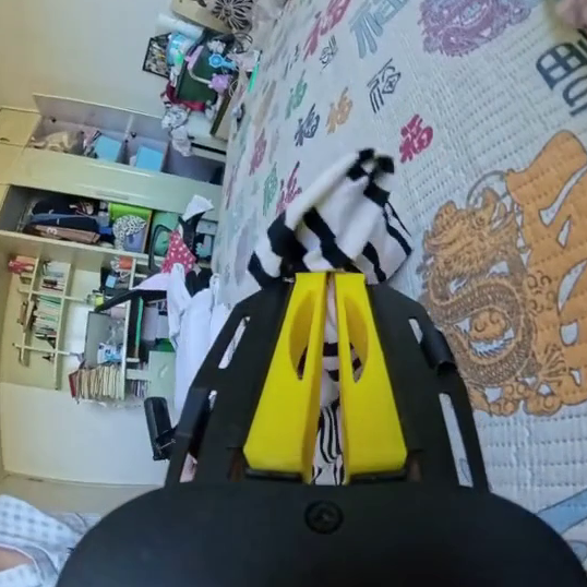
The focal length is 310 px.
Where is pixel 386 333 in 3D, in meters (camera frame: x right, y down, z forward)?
(0.027, 0.012, 0.086)

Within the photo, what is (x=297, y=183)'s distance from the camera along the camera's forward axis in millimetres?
415

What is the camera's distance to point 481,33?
156 mm

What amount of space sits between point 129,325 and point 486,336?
2432mm

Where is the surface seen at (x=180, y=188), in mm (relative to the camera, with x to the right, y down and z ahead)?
(-978, -885, 2446)

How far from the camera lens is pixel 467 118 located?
17.3 centimetres

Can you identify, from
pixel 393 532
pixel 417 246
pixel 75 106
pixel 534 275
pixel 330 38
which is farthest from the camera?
pixel 75 106

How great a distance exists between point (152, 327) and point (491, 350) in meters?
2.617

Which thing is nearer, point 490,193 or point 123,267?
point 490,193

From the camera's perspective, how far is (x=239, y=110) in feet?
3.728

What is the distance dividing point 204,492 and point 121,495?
9.556ft

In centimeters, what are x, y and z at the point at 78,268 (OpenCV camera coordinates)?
(-196.8, -20.2, 241.8)

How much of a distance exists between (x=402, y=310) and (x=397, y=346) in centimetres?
1.6

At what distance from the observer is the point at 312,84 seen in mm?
428

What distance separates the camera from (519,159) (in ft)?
0.455

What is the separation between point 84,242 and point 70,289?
1.801 ft

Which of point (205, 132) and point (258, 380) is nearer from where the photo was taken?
point (258, 380)

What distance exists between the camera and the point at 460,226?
0.578ft

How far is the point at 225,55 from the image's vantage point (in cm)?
140.9

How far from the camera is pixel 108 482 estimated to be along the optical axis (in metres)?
2.162

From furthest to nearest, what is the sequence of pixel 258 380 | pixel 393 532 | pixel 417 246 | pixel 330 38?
pixel 330 38, pixel 417 246, pixel 258 380, pixel 393 532

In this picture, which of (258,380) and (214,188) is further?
(214,188)

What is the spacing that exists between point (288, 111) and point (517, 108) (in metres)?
0.461
